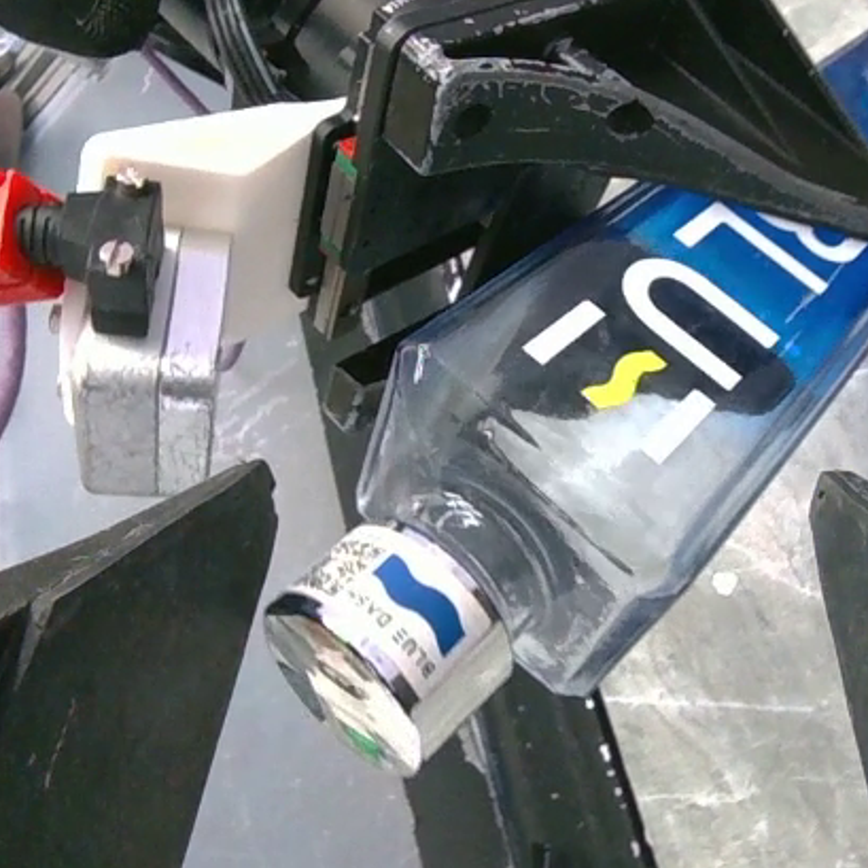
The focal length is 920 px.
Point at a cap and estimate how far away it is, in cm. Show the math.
Pixel: (389, 646)
Edges: (315, 567), (465, 718)
Span in pixels = √((465 − 315)² + (718 − 567)²) = 213 px
Real span ≈ 3.1 cm
Depth = focal length × real span / span in pixels = 920 × 3.1 / 213 = 13.4 cm
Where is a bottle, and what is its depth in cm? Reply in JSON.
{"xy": [610, 395], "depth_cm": 15.4}
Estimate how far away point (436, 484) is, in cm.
15.2
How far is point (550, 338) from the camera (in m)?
0.16
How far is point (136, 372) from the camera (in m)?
0.15
